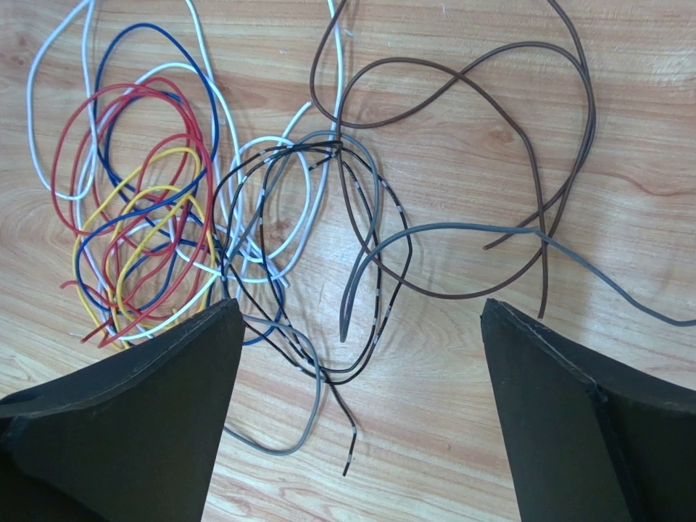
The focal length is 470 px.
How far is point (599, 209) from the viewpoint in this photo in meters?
0.176

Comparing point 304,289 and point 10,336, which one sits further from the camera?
point 10,336

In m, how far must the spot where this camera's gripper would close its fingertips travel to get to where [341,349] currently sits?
0.074

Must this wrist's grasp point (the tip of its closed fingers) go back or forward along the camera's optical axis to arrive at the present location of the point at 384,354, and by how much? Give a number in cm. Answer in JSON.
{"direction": "forward", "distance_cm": 6.2}

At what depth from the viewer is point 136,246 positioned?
0.830 ft

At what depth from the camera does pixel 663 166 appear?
0.167 meters

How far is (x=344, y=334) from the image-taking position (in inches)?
8.55

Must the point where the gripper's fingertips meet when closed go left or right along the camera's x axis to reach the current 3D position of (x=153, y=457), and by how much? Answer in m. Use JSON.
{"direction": "left", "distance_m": 0.041}

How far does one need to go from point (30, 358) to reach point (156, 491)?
257 millimetres

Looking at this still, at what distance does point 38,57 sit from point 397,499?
0.306 meters

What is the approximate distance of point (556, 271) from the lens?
18.3 centimetres

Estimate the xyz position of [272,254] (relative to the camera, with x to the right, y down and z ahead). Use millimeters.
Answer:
(-35, -3, 217)

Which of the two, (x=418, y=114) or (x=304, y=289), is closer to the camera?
(x=418, y=114)

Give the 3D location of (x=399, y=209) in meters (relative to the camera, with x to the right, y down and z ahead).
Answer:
(0.023, -0.022, 0.202)

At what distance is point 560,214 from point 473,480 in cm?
11.9

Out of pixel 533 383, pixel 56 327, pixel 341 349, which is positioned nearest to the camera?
pixel 533 383

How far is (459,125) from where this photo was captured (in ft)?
0.629

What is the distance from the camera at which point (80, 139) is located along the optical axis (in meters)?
0.264

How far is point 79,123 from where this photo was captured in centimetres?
26.4

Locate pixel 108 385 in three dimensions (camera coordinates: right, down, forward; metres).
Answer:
(-0.042, 0.022, 0.083)

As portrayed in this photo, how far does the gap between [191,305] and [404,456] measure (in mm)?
130

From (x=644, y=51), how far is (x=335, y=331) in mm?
167

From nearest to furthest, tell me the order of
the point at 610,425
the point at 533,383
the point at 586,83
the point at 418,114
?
the point at 610,425
the point at 533,383
the point at 586,83
the point at 418,114

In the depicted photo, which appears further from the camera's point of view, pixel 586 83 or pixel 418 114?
pixel 418 114

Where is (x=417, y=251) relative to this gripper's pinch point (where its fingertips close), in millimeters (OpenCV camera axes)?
(26, -21, 53)

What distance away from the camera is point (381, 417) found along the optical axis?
214 millimetres

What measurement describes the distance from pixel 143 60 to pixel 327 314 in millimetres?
164
